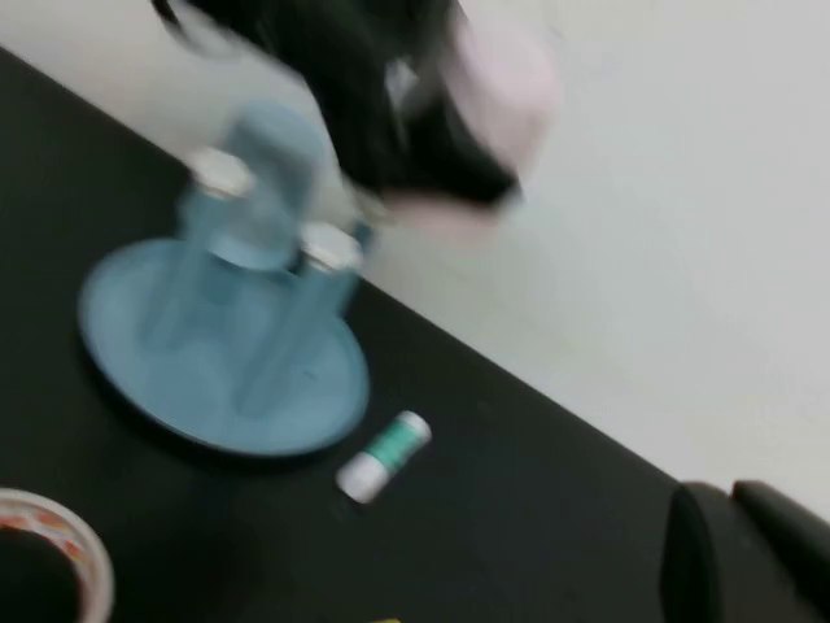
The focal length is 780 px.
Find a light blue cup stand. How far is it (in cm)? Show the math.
Pixel: (237, 353)
Endpoints: (120, 250), (367, 379)
Size in the image = sqrt((367 - 120)^2 + (379 - 250)^2) = 279 px
True size ≈ 17.7 cm
Depth = focal length * true size / size in the image = 780 * 17.7 / 279 = 49.5 cm
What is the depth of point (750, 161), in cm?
49.8
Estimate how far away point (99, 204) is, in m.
0.528
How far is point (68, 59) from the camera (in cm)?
59.0
